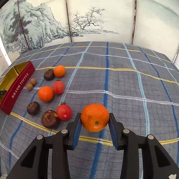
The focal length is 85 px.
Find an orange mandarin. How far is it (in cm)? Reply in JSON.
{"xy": [95, 117], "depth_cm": 9.8}
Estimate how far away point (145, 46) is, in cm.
50.6
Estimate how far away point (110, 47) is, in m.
0.40
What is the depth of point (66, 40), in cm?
59.1
